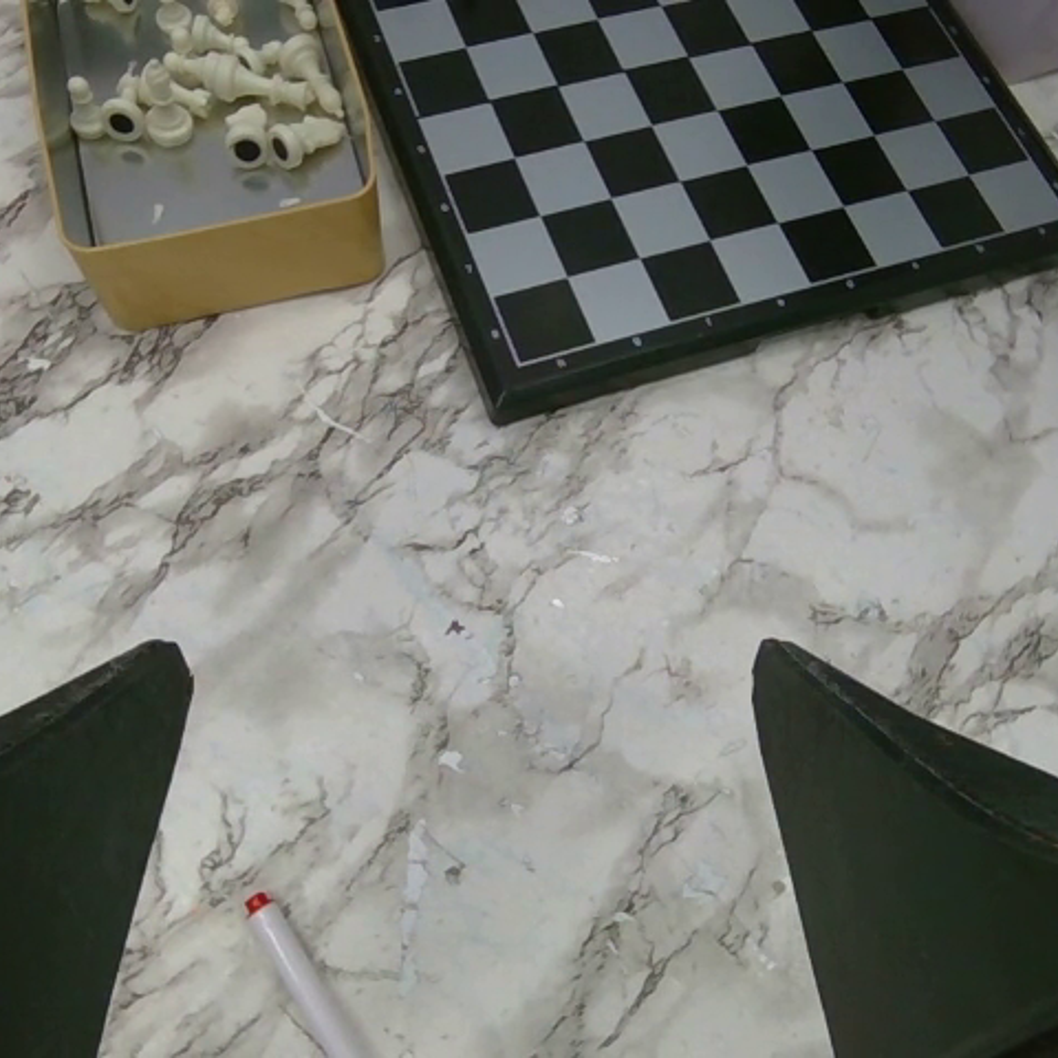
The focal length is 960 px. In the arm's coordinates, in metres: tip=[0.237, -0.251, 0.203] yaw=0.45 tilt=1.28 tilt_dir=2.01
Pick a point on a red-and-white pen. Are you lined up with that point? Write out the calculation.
Red-and-white pen: pixel (287, 964)
Spot straight below the gripper: (458, 819)
Error right in the image ≈ -0.052 m
Error up in the image ≈ -0.045 m
Image right, in the arm's axes = (cos(yaw), sin(yaw)) = (cos(0.45), sin(0.45)) = (0.900, 0.435)
Image up, in the arm's axes = (-sin(yaw), cos(yaw)) = (-0.435, 0.900)
Move = error right * image right + error up * image up = -0.052 * (0.900, 0.435) + (-0.045) * (-0.435, 0.900) = (-0.027, -0.063) m
New position = tip + move = (0.237, -0.251) + (-0.027, -0.063) = (0.210, -0.314) m
Length of the move = sqrt((-0.027)^2 + (-0.063)^2) = 0.069 m
Lined up (within 0.02 m)? 0.069 >= 0.02, so no
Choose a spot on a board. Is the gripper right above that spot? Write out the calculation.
Board: pixel (708, 175)
Spot straight below the gripper: (458, 819)
Error right in the image ≈ 0.102 m
Error up in the image ≈ 0.261 m
Image right, in the arm's axes = (cos(yaw), sin(yaw)) = (cos(0.45), sin(0.45)) = (0.900, 0.435)
Image up, in the arm's axes = (-sin(yaw), cos(yaw)) = (-0.435, 0.900)
Move = error right * image right + error up * image up = 0.102 * (0.900, 0.435) + 0.261 * (-0.435, 0.900) = (-0.022, 0.279) m
New position = tip + move = (0.237, -0.251) + (-0.022, 0.279) = (0.215, 0.028) m
Length of the move = sqrt((-0.022)^2 + 0.279^2) = 0.280 m
Lined up (within 0.02 m)? 0.280 >= 0.02, so no
